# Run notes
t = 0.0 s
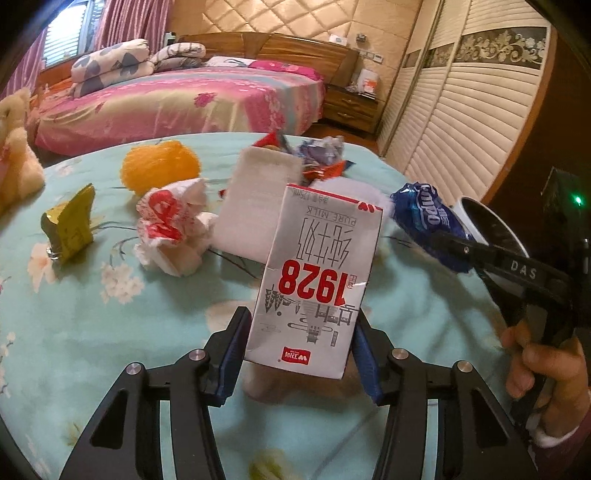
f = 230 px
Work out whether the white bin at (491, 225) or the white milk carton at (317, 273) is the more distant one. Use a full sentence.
Comparing how far the white bin at (491, 225) and the white milk carton at (317, 273) are from the camera, the farther is the white bin.
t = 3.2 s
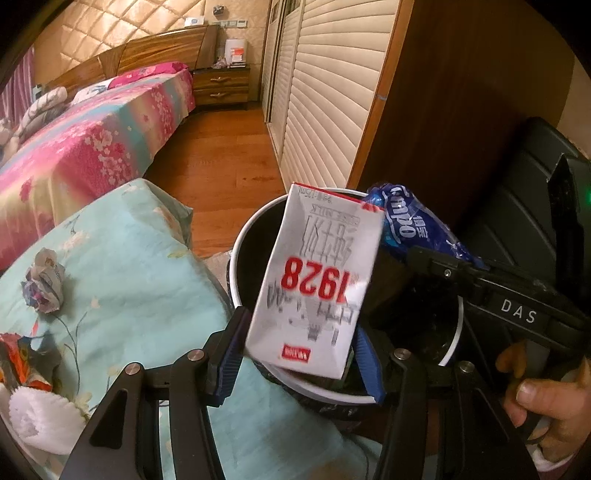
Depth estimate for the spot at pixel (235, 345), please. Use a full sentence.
Measured from the camera, the spot at pixel (235, 345) is 0.083 meters away.
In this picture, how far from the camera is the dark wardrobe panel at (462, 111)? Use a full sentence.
Along the camera's viewing axis, the dark wardrobe panel at (462, 111) is 0.248 meters out.
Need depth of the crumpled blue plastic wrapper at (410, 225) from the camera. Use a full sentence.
The depth of the crumpled blue plastic wrapper at (410, 225) is 0.140 meters.
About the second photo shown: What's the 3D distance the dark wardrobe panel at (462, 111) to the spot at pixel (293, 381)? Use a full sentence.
The distance from the dark wardrobe panel at (462, 111) to the spot at pixel (293, 381) is 0.429 meters.
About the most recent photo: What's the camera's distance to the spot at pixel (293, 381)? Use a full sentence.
The camera is separated from the spot at pixel (293, 381) by 0.113 meters.
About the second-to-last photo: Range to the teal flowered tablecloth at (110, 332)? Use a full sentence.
The teal flowered tablecloth at (110, 332) appears at a camera distance of 0.107 meters.
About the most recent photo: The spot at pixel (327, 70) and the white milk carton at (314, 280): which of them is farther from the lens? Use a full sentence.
For the spot at pixel (327, 70) versus the white milk carton at (314, 280), the deeper object is the spot at pixel (327, 70).
